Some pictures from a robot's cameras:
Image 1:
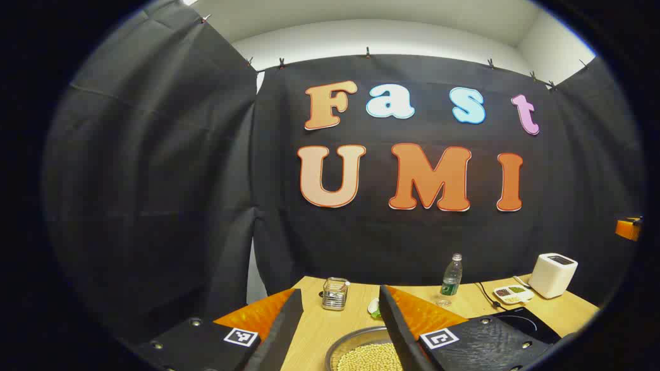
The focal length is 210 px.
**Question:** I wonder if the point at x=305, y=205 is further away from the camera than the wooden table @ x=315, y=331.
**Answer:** Yes.

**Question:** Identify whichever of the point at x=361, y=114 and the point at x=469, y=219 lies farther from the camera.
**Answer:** The point at x=361, y=114.

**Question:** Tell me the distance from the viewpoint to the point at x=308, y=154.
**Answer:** 38.0 in.

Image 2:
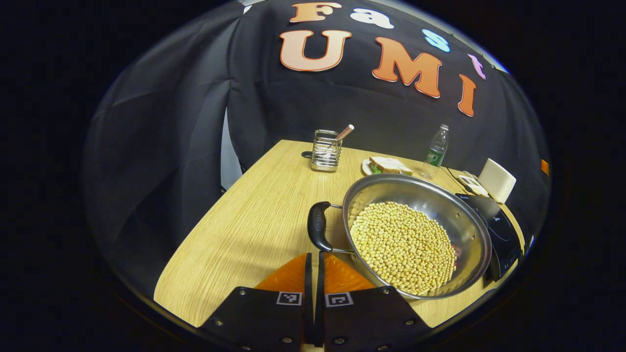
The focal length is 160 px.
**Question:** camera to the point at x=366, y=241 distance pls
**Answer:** 8.3 in.

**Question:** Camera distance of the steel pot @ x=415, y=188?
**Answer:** 11.3 in.

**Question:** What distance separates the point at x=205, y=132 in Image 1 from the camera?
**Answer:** 28.2 in.

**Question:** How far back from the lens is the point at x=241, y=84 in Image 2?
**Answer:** 21.5 in.

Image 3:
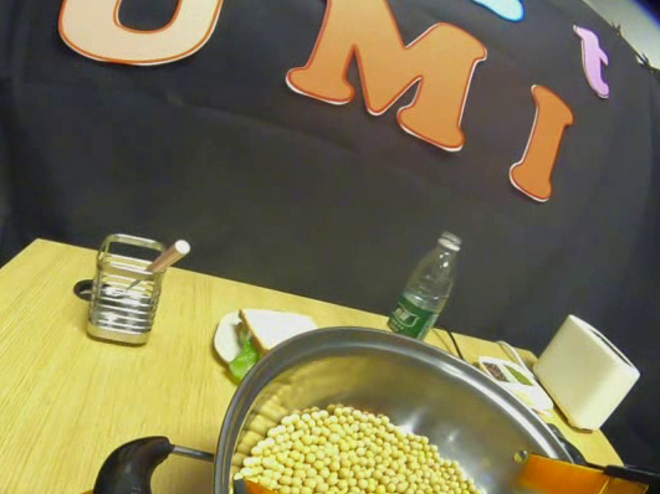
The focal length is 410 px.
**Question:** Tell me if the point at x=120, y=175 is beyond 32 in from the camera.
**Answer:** No.

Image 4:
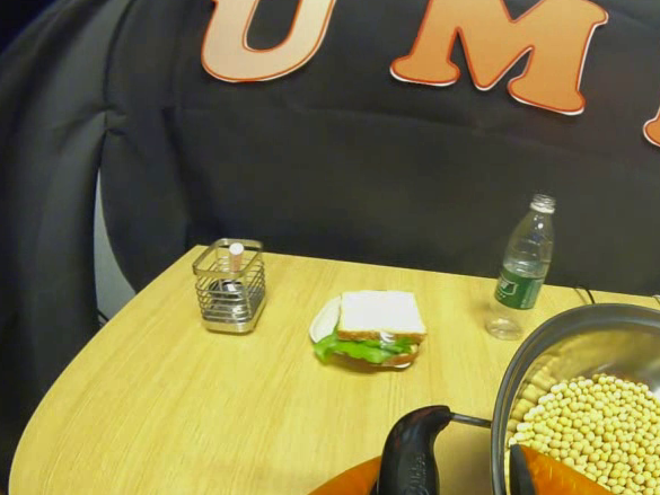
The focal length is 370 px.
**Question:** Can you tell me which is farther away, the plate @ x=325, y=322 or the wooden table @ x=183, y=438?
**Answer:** The plate.

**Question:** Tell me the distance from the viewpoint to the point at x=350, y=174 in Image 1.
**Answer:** 35.2 in.

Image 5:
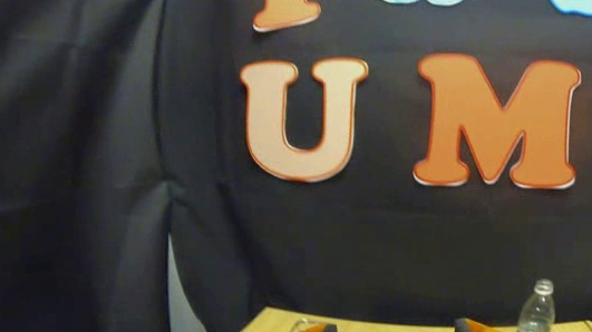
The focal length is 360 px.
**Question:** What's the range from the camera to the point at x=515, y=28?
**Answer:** 24.2 in.

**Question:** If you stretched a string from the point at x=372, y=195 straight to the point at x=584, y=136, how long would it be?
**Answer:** 19.8 in.

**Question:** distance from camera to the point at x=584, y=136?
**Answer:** 22.3 in.

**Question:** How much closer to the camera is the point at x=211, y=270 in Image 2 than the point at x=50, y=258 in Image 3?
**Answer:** 13.3 in.

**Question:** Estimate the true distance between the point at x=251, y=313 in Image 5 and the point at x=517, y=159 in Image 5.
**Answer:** 34.2 in.

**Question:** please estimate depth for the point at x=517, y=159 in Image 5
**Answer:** 25.2 in.

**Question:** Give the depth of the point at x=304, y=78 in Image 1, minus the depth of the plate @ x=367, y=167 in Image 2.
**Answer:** 21.5 in.

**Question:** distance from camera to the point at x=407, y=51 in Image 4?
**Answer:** 22.1 in.

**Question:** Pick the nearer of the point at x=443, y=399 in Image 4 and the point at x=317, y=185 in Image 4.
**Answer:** The point at x=443, y=399 in Image 4.

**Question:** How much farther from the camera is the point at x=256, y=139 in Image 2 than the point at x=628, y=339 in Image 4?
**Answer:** 21.6 in.

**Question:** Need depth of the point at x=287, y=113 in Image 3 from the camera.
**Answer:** 26.1 in.

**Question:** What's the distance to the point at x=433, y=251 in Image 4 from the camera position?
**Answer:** 27.6 in.

